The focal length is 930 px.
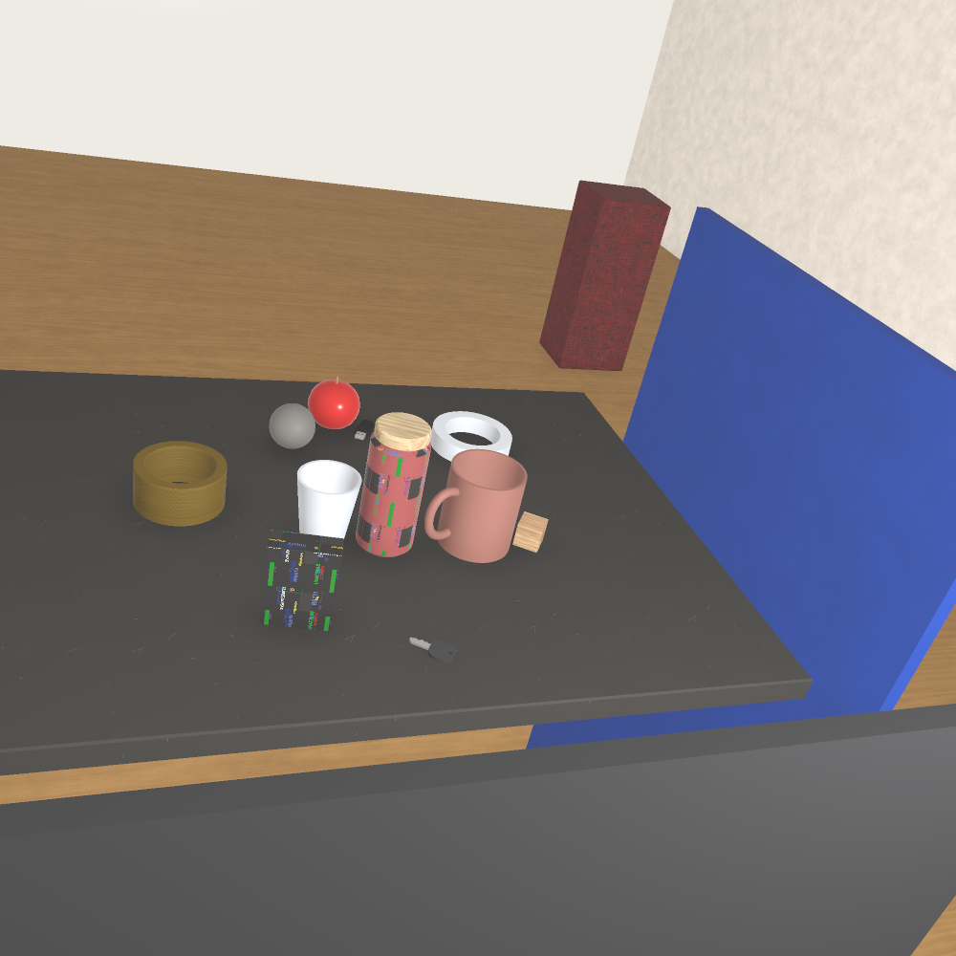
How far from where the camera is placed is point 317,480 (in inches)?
40.06

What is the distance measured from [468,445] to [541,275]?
11.768 ft

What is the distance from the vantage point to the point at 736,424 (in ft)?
4.214

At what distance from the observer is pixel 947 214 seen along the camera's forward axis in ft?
12.066

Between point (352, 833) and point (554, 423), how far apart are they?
2.982 feet

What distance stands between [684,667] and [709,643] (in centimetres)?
5.8

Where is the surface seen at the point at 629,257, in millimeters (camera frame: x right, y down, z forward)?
(574, -835, 3536)

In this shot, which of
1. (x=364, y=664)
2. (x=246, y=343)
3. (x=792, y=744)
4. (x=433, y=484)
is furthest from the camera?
(x=246, y=343)

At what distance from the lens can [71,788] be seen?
5.544 feet

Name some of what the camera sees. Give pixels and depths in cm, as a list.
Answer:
- cup [326,506]: 96.8 cm

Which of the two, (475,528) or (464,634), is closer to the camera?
(464,634)

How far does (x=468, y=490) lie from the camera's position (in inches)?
39.43

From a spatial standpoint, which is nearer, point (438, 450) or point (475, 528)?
point (475, 528)

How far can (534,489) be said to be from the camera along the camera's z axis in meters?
1.203

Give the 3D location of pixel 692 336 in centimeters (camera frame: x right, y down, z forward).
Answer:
(31.9, -21.1, 138.6)

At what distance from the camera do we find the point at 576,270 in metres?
3.571

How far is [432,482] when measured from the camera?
1170 mm

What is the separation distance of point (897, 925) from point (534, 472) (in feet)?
2.130
